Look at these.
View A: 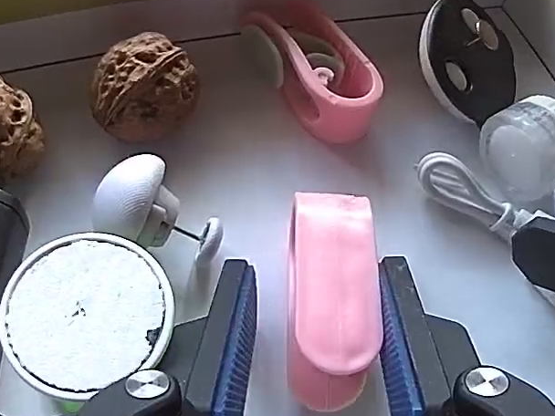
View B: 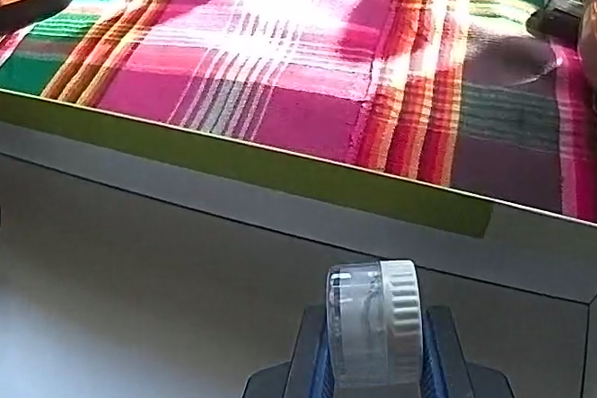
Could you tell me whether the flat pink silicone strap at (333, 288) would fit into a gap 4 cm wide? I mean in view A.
yes
